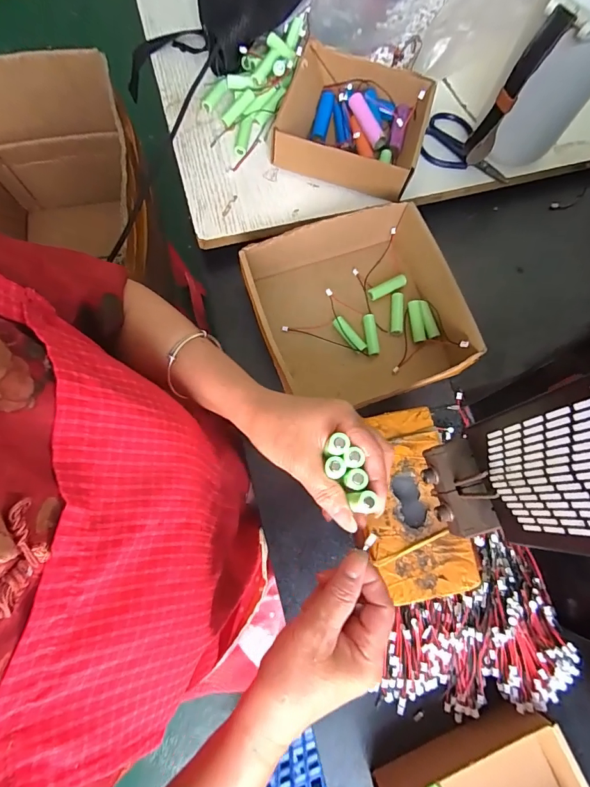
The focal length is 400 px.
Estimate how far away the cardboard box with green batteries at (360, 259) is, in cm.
45.8
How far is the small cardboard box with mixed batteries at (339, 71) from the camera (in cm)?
47.9
